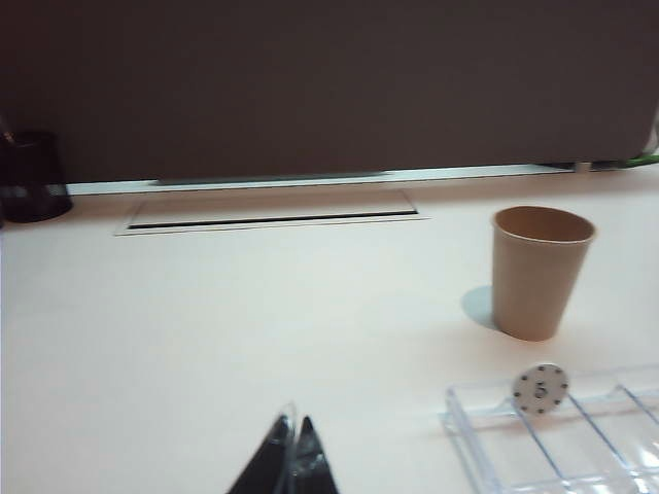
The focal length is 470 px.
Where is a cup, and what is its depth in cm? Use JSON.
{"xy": [541, 272], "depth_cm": 33.7}
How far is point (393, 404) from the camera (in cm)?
31.5
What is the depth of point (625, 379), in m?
0.337
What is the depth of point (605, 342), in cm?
37.5
